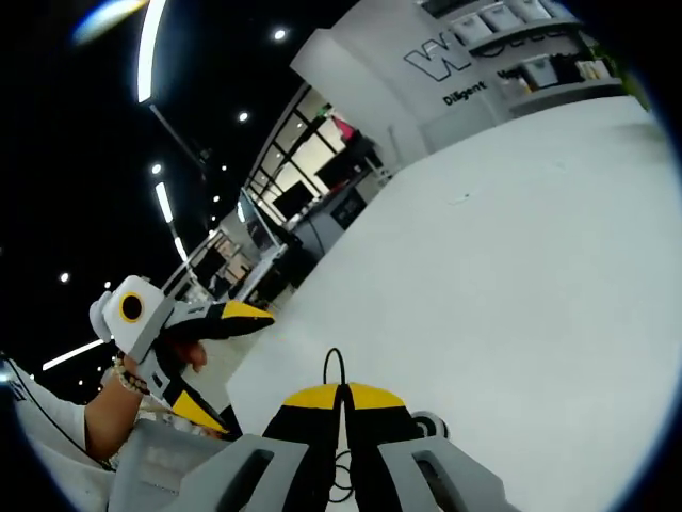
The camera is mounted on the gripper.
From the viewpoint of this photo, the surface at (x=501, y=330) is 17 cm away.
From the viewpoint of this photo, the surface at (x=483, y=194) is 36 cm away.
From the viewpoint of this photo, the surface at (x=184, y=318) is 17 cm away.
From the viewpoint of this photo, the surface at (x=174, y=206) is 288 cm away.
From the viewpoint of this photo, the surface at (x=409, y=123) is 174 cm away.
From the viewpoint of this photo, the surface at (x=378, y=251) is 50 cm away.
From the viewpoint of this photo, the surface at (x=472, y=188) is 41 cm away.
As the crow flies, the surface at (x=472, y=188) to the surface at (x=378, y=251) is 26 cm.
